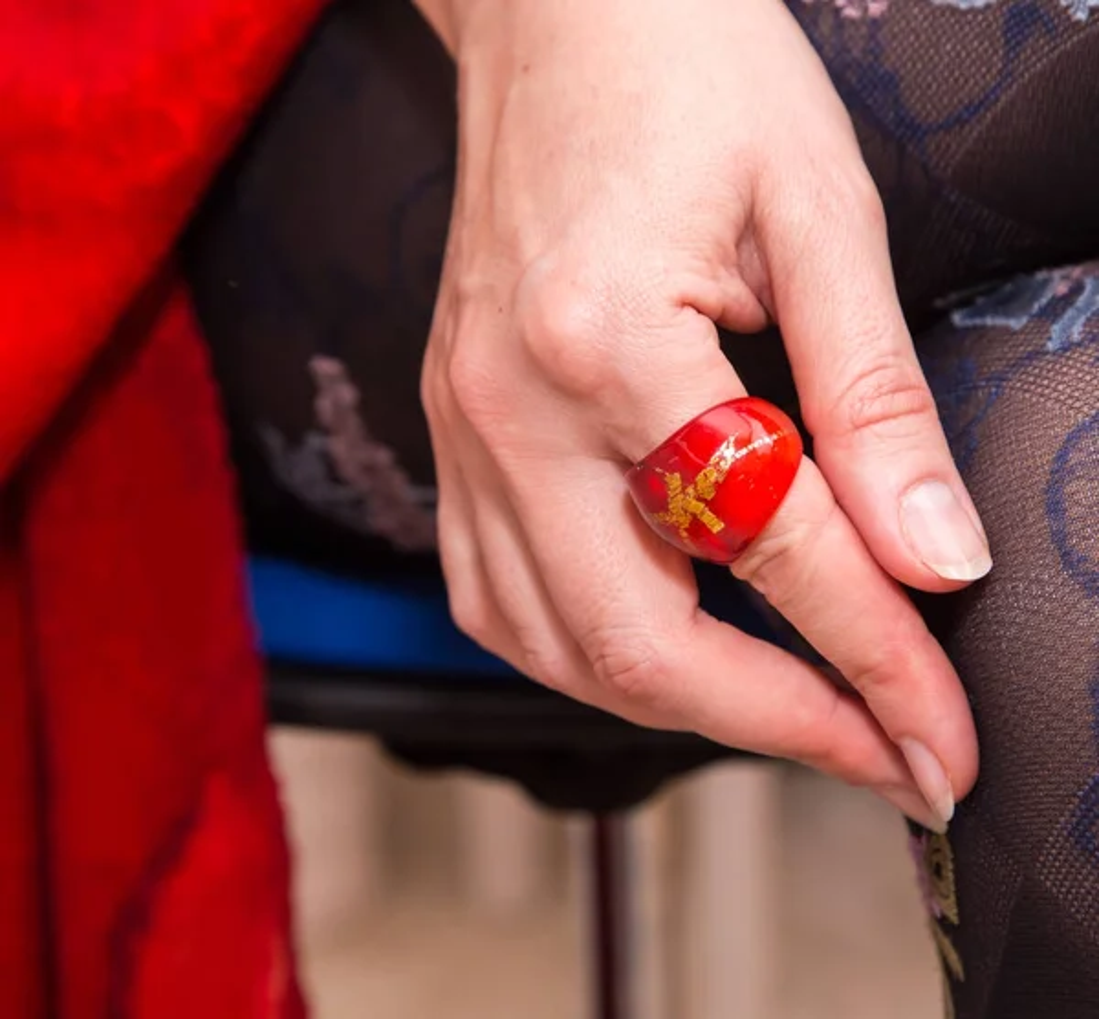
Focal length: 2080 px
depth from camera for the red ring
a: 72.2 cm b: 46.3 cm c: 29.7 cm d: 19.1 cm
c
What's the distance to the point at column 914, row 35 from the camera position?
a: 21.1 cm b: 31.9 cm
b
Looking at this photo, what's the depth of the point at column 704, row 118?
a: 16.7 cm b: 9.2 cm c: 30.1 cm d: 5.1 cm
c
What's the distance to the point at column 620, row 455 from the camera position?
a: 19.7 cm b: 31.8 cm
b
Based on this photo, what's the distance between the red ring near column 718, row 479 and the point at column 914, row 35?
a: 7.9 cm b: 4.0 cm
a
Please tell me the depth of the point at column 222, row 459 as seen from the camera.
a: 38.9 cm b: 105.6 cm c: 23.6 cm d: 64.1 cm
a
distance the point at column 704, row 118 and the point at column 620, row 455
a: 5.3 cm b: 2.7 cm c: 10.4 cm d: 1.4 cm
a
